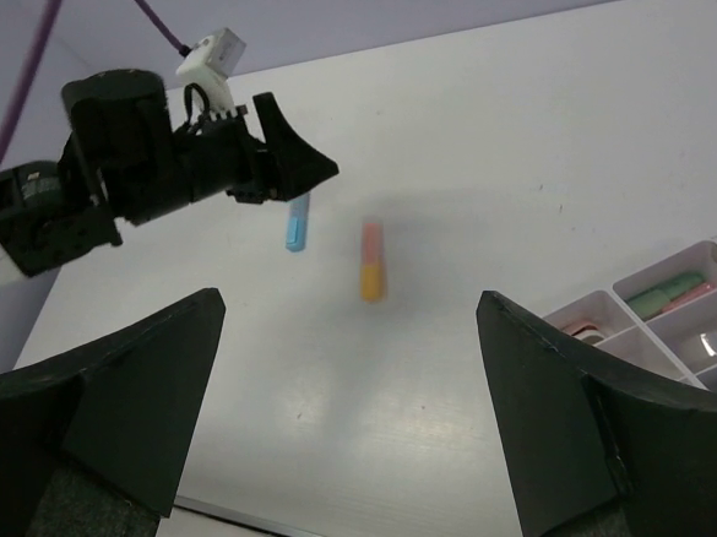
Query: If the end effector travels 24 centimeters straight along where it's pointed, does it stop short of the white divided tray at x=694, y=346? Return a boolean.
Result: False
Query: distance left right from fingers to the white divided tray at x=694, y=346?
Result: Right by 0.276 meters
